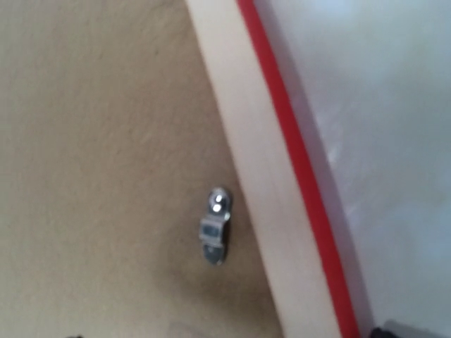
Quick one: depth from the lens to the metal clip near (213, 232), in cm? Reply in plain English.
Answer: In this image, the depth of the metal clip near (213, 232) is roughly 12.2cm.
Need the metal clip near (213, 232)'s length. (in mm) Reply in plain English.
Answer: Judging from the image, the metal clip near (213, 232) is about 27mm long.
